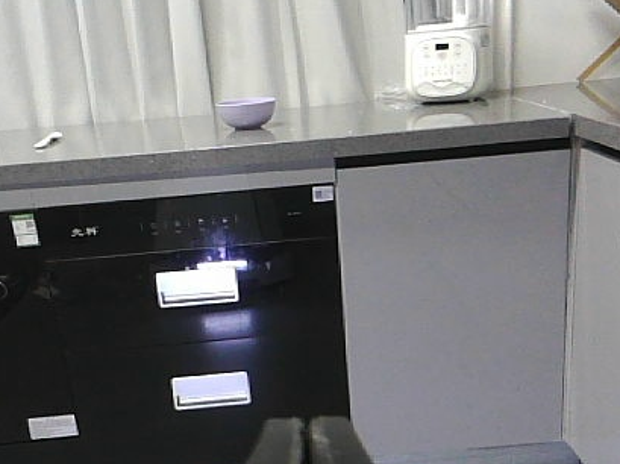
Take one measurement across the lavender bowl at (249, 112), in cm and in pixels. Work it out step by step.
Real span ≈ 11.8 cm
Edges: (217, 112), (272, 112)
Span in pixels = 272 − 217 = 55 px
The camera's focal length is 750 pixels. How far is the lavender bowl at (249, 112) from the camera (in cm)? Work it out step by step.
Depth = focal length × real span ÷ span in pixels = 750 × 11.8 ÷ 55 = 160.9 cm
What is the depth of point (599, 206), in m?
1.375
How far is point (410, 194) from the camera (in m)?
1.469
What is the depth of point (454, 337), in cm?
158.0
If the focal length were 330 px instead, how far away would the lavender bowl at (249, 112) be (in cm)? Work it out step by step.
Depth = focal length × real span ÷ span in pixels = 330 × 11.8 ÷ 55 = 70.8 cm
